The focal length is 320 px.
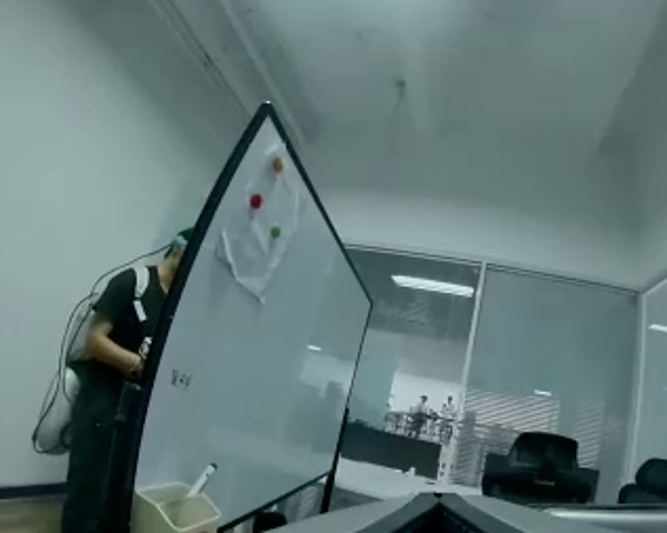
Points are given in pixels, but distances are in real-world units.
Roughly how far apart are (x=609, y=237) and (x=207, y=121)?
351.1 cm

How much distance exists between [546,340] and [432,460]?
1.181 meters

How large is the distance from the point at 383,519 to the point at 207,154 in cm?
324.6

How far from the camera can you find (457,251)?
231.0cm

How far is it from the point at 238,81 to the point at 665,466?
398.3 centimetres

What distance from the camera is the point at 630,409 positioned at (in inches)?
54.90

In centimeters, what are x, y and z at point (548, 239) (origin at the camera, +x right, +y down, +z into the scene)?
(161.3, -28.0, 210.1)

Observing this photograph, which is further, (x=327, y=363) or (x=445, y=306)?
(x=445, y=306)

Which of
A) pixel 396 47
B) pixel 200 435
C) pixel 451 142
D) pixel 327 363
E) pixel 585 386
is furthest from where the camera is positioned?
pixel 451 142

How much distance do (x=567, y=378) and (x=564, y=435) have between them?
16.02 inches

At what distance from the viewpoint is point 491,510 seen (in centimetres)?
7.1

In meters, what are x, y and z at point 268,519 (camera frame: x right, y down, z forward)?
(-0.537, 1.602, 1.741)

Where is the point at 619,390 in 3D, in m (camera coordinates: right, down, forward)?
(1.944, 0.800, 1.483)

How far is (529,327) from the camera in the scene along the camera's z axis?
190.9cm

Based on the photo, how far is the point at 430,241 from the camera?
7.942 ft

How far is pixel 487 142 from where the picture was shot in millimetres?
2622

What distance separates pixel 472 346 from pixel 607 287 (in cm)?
117.3

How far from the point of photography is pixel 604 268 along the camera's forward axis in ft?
6.070

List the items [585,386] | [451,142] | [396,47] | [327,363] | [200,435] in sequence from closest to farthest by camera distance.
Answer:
[200,435] < [327,363] < [585,386] < [396,47] < [451,142]

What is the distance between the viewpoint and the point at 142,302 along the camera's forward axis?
1.520 m

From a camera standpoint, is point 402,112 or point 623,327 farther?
point 402,112

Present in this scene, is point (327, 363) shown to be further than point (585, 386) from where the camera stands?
No

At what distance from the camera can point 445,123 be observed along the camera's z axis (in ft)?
8.843
